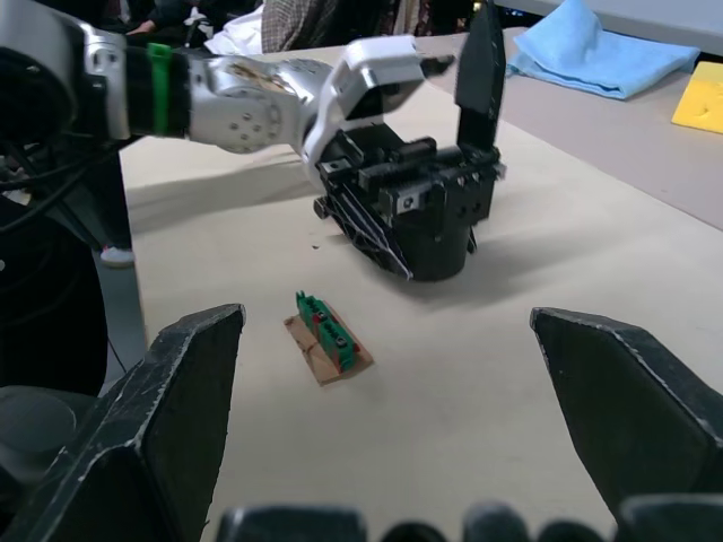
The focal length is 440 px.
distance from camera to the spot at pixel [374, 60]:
0.218 meters.
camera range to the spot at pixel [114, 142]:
0.285 meters.
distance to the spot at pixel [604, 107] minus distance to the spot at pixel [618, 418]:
0.438 meters.
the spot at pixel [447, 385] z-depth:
0.206 meters.
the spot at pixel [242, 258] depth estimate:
0.282 meters.
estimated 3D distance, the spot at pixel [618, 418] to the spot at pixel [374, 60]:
0.197 meters.
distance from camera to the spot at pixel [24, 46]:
0.223 meters.
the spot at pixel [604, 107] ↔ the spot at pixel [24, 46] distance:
0.542 meters.
